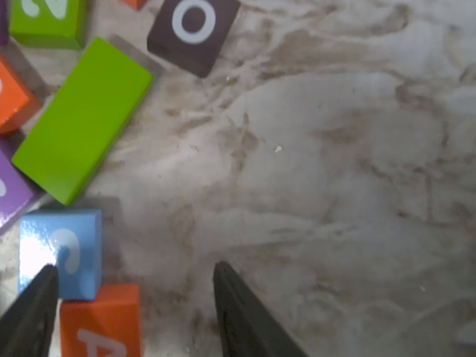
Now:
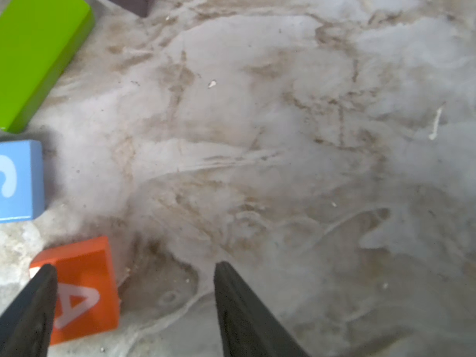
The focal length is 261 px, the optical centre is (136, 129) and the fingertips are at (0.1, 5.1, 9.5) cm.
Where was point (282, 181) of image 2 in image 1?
[360, 259]
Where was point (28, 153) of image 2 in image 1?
[93, 228]
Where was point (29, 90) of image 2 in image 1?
[90, 163]
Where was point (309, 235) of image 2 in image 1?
[392, 323]
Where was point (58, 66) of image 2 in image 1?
[118, 134]
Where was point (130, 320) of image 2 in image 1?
out of view
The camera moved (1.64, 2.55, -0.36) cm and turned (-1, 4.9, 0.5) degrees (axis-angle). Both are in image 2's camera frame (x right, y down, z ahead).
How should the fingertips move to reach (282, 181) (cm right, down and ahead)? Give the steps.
Same point in image 1: (360, 259)
Lens distortion: small
Without the rotation = (360, 259) rotated by (1, -4.9, -0.5) degrees = (323, 243)
Shift in y = 243 − 181 = 62 px
Pixels from centre = 243 − 129 = 114 px
Depth = (focal length × move down − pixels from centre × move ahead) ÷ shift = (261 × 2.55 − 114 × (-0.36)) ÷ 62 = (665.55 − (-41.04)) ÷ 62 = 706.59 ÷ 62 = 11.4 cm
Right of the camera ≈ 6.4 cm
Down from the camera ≈ 2.1 cm
Offset = (right, down, depth) − fingertips = (6.4, 2.1, 11.4) − (0.1, 5.1, 9.5) = (6.3, -3.0, 1.9) cm
Between the fingers? no
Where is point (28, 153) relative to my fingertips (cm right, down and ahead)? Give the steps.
Same point in image 1: (93, 228)
Lens distortion: small
Without the rotation = (93, 228) rotated by (1, -4.9, -0.5) degrees = (71, 225)
Shift in y = 225 − 153 = 72 px
Pixels from centre = 225 − 129 = 96 px
Depth = (focal length × move down − pixels from centre × move ahead) ÷ shift = (261 × 2.55 − 96 × (-0.36)) ÷ 72 = (665.55 − (-34.56)) ÷ 72 = 700.11 ÷ 72 = 9.7 cm
Right of the camera = (x − centre x) × depth ÷ focal length = (28 − 136) × 9.7 ÷ 261 = -4.0 cm
Down from the camera = (y − centre y) × depth ÷ focal length = (153 − 129) × 9.7 ÷ 261 = 0.9 cm
Offset = (right, down, depth) − fingertips = (-4.0, 0.9, 9.7) − (0.1, 5.1, 9.5) = (-4.1, -4.2, 0.2) cm
Between the fingers? no
